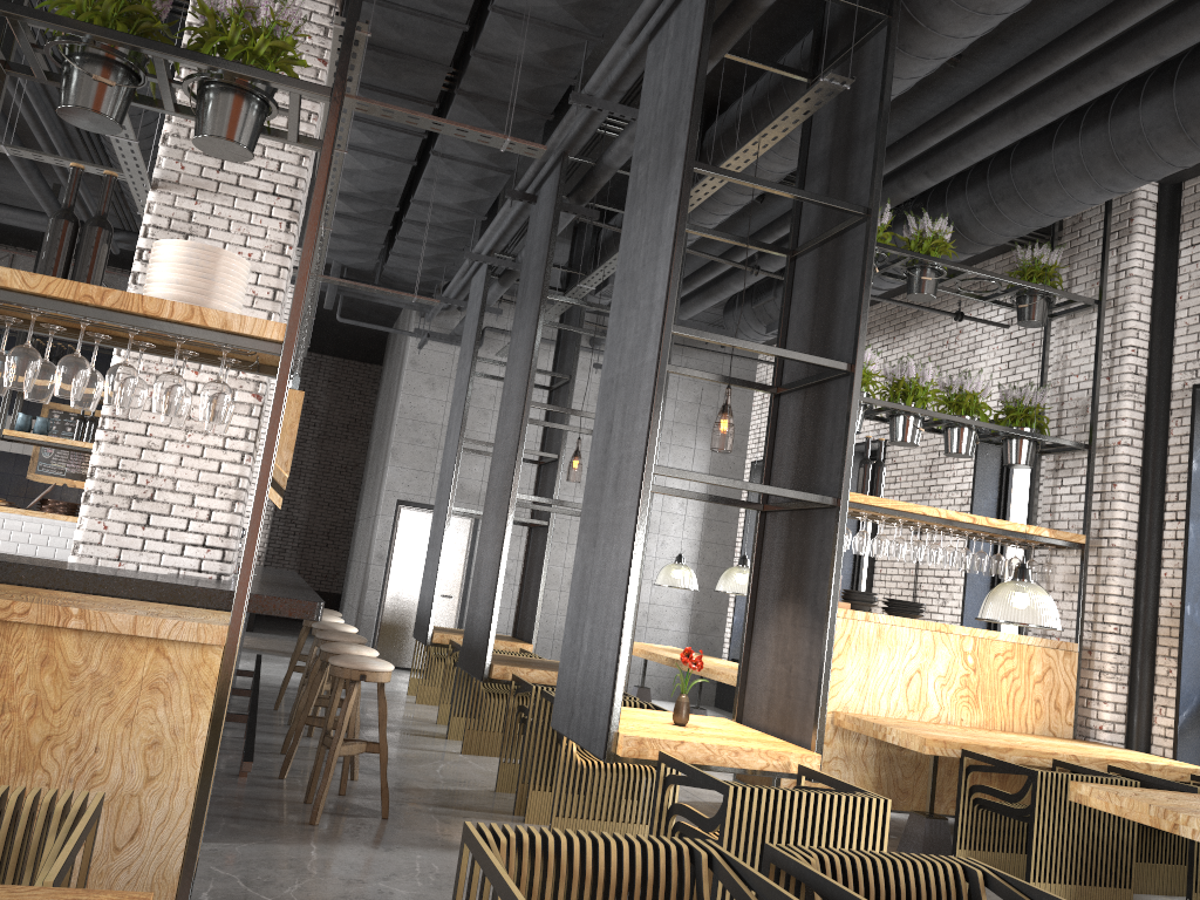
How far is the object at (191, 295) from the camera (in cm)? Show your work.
Edge pixels: (145, 287), (242, 307)
Real size ≈ 35.0 cm
Apparent size = √((242 - 145)² + (307 - 287)²) = 99 px
Focal length ≈ 1040 px
Depth = focal length · real size / apparent size = 1040 · 35.0 / 99 = 367.7 cm
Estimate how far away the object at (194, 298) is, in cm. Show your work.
Edge pixels: (144, 285), (243, 302)
Real size ≈ 35.5 cm
Apparent size = √((243 - 144)² + (302 - 285)²) = 100 px
Depth = focal length · real size / apparent size = 1040 · 35.5 / 100 = 369.2 cm
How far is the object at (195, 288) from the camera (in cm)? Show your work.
Edge pixels: (143, 288), (246, 289)
Real size ≈ 36.6 cm
Apparent size = √((246 - 143)² + (289 - 288)²) = 103 px
Depth = focal length · real size / apparent size = 1040 · 36.6 / 103 = 369.6 cm
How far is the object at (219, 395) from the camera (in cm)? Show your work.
Edge pixels: (222, 356), (219, 434)
Real size ≈ 28.2 cm
Apparent size = √((222 - 219)² + (434 - 356)²) = 78 px
Depth = focal length · real size / apparent size = 1040 · 28.2 / 78 = 376.0 cm
